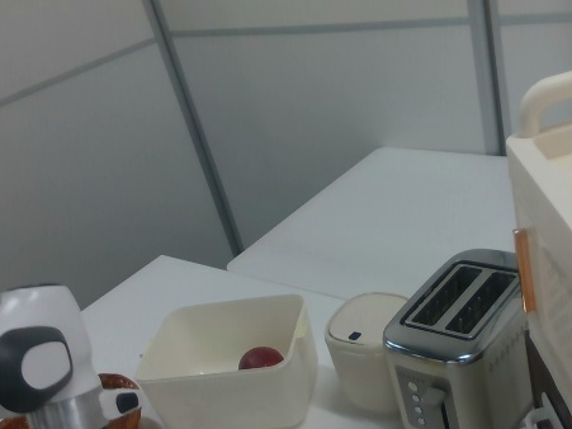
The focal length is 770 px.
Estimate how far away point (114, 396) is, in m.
0.928
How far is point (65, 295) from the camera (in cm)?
88.4
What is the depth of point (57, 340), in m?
0.835
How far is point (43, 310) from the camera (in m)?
0.853
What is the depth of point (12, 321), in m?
0.819
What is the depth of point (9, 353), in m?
0.781
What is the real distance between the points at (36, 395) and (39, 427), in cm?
9.7
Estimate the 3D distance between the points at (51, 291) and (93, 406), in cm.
14.2
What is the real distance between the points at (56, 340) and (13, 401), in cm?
8.1
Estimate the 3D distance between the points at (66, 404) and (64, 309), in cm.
10.8
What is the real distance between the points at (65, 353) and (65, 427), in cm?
9.2
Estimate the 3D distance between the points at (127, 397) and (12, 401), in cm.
17.6
